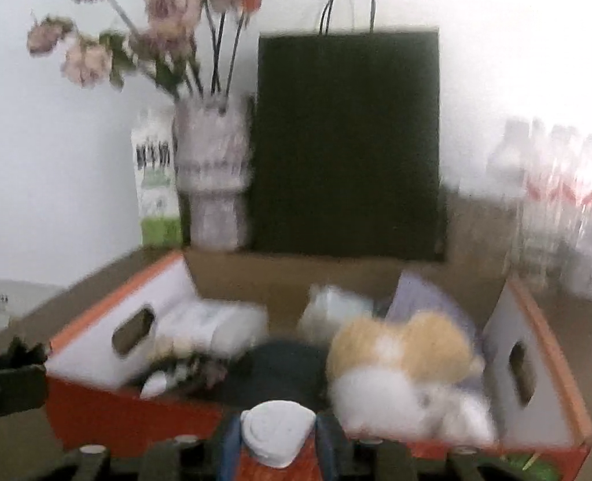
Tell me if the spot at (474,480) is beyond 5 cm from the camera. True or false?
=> true
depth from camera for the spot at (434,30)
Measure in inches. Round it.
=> about 19 in
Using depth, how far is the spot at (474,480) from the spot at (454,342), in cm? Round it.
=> about 22 cm
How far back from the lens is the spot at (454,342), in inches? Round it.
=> about 11 in
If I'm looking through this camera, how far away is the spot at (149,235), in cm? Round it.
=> about 71 cm
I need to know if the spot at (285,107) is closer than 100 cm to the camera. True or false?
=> true
